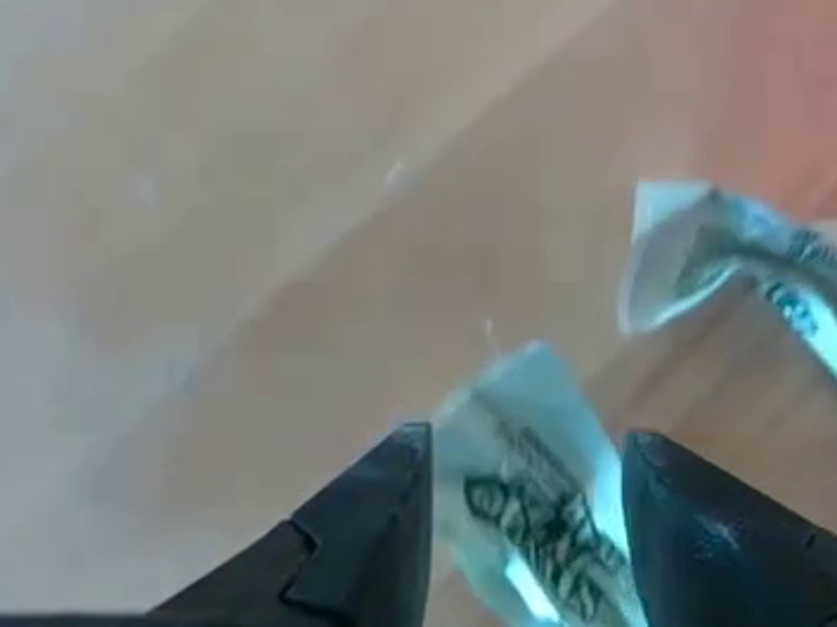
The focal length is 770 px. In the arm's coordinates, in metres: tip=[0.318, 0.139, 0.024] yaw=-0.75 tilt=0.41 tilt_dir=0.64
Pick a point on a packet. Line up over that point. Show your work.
Packet: pixel (530, 512)
Where the gripper would land: (520, 456)
Offset right in the picture ~ 0.002 m
Offset up in the picture ~ -0.009 m
Picture right, in the arm's axes = (cos(yaw), sin(yaw)) = (cos(-0.75), sin(-0.75)) = (0.732, -0.682)
Picture up, in the arm's axes = (-sin(yaw), cos(yaw)) = (0.682, 0.732)
Move = offset right * picture right + offset up * picture up = 0.002 * (0.732, -0.682) + (-0.009) * (0.682, 0.732) = (-0.005, -0.008) m
New position = tip + move = (0.318, 0.139) + (-0.005, -0.008) = (0.313, 0.131) m
Length of the move = sqrt((-0.005)**2 + (-0.008)**2) = 0.009 m
Lined up already (within 0.02 m)? 0.009 < 0.02, so yes
